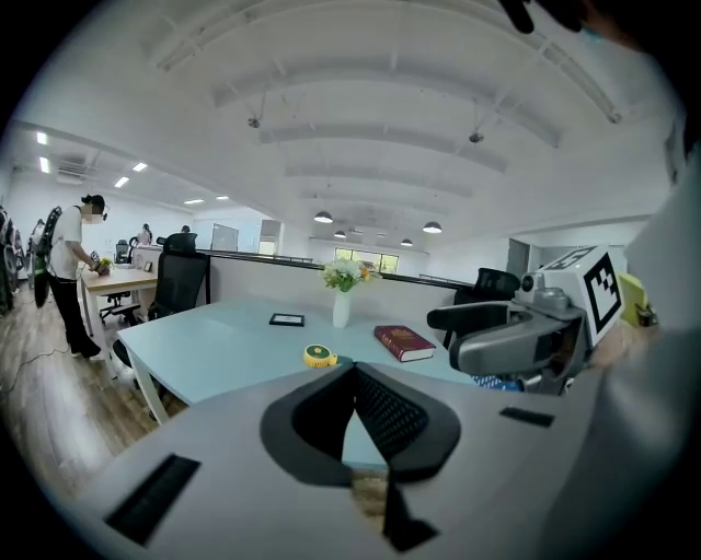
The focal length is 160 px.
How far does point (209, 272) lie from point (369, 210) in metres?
4.990

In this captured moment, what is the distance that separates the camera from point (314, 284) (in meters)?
1.001

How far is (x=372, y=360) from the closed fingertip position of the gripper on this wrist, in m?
0.456

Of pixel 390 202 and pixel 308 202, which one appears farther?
pixel 308 202

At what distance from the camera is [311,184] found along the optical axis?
4385 mm

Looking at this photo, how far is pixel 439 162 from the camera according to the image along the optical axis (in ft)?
9.411

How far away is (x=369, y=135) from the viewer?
260.9 centimetres

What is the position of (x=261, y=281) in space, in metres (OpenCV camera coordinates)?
(-0.602, 0.001, 1.031)

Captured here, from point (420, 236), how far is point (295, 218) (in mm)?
4462

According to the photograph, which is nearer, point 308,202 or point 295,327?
point 295,327

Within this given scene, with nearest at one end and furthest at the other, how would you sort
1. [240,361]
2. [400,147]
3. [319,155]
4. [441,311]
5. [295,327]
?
[441,311]
[240,361]
[295,327]
[400,147]
[319,155]

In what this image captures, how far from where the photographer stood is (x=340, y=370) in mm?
97

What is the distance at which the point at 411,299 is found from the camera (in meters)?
0.959

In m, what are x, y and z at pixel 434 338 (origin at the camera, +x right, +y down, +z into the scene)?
(0.411, 0.282, 0.736)

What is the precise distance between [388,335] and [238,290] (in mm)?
1061

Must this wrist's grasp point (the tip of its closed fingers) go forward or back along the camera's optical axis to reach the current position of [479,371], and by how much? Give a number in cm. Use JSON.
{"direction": "back", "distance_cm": 2.6}

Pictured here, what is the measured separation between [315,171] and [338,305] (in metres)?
4.463

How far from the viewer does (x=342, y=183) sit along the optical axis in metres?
4.223

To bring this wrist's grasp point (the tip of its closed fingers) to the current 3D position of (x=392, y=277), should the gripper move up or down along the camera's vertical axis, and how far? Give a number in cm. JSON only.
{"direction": "up", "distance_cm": 7.8}

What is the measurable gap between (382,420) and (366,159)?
434.3cm

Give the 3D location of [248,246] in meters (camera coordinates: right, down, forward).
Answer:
(-3.171, -1.081, 4.572)

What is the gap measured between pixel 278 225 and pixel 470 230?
572.8 centimetres

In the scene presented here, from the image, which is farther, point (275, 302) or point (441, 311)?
point (275, 302)

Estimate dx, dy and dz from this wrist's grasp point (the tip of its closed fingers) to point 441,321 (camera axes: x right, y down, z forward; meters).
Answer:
(0.101, -0.006, 0.069)

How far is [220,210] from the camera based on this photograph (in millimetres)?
3940

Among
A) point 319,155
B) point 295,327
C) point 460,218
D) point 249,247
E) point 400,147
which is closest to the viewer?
point 295,327

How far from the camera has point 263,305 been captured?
88.0cm
